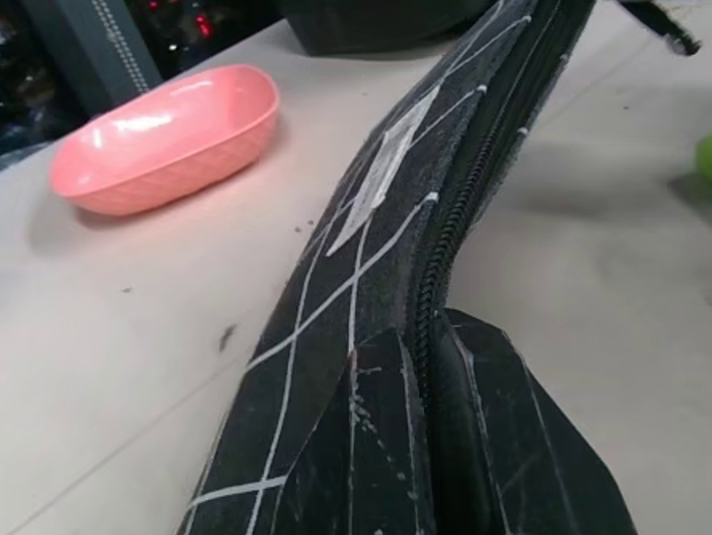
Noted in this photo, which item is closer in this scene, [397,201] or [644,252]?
[397,201]

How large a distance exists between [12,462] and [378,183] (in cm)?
17.6

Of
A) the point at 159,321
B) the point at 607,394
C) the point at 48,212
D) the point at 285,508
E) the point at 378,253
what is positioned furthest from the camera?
the point at 48,212

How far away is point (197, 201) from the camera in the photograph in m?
0.38

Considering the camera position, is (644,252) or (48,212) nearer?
(644,252)

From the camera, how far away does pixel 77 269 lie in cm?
35.2

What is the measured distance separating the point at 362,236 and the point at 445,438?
0.304 ft

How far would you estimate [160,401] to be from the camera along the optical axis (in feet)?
0.78

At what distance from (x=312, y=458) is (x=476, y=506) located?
0.02 m

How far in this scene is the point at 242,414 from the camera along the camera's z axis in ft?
0.59

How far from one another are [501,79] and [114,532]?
169mm

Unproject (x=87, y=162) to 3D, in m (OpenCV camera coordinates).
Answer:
(-0.175, -0.068, 0.418)

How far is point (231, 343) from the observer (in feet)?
0.83

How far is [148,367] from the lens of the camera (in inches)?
10.07

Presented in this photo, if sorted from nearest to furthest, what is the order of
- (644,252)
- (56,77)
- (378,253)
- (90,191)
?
(378,253)
(644,252)
(90,191)
(56,77)

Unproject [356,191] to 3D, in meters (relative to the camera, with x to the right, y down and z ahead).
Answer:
(0.000, -0.024, 0.200)

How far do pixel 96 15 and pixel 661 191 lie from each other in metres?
0.70

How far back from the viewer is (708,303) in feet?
0.62

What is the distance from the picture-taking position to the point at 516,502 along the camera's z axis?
5.7 centimetres

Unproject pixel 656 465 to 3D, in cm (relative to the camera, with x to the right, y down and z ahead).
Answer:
(7.5, 4.9, 15.2)

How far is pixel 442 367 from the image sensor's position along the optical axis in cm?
7.9

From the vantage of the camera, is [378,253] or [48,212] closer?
[378,253]

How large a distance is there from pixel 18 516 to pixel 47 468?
0.02 metres
